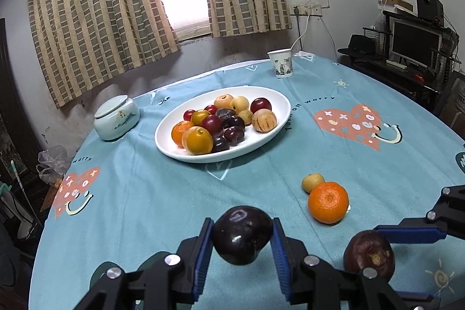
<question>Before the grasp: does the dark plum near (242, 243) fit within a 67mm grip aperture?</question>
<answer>yes</answer>
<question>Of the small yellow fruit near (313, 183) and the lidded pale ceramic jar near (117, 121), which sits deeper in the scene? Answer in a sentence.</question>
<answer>Of the pair the small yellow fruit near (313, 183) and the lidded pale ceramic jar near (117, 121), the one farther out is the lidded pale ceramic jar.</answer>
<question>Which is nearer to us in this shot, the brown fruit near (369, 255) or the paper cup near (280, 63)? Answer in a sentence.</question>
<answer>Between the brown fruit near (369, 255) and the paper cup near (280, 63), the lens is nearest to the brown fruit.</answer>
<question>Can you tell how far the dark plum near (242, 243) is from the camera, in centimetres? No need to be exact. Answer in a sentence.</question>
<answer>The dark plum near (242, 243) lies at roughly 10cm from the camera.</answer>
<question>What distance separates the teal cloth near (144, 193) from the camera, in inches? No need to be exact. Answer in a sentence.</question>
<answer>The distance between the lens and the teal cloth near (144, 193) is 11in.</answer>
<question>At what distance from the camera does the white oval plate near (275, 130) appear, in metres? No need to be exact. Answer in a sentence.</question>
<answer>In this image, the depth of the white oval plate near (275, 130) is roughly 0.28m.</answer>
